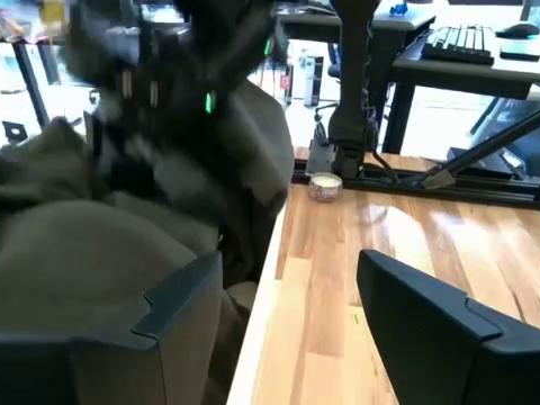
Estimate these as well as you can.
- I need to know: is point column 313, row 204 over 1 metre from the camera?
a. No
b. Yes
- a
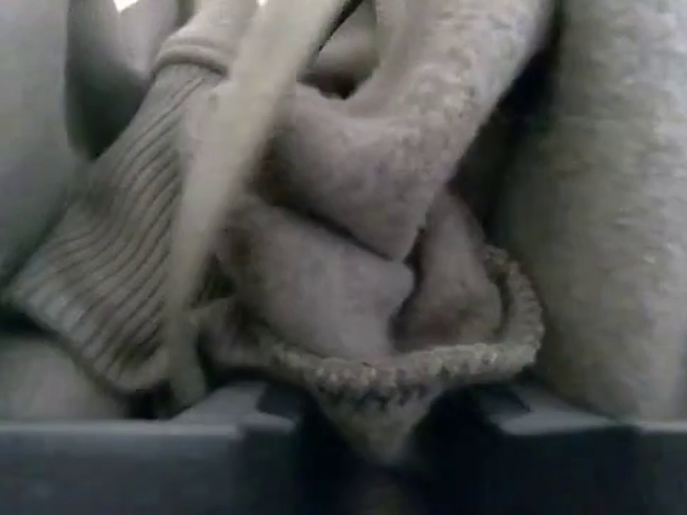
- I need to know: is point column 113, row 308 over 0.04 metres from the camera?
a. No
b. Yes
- b
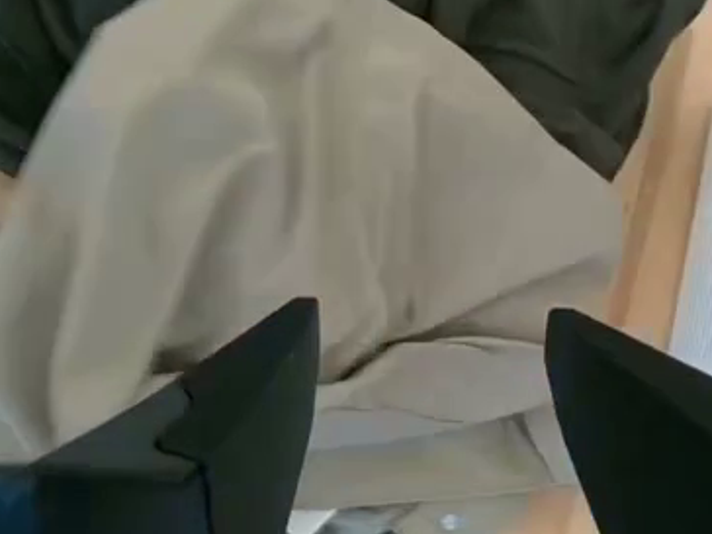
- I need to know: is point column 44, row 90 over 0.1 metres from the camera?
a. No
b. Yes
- b
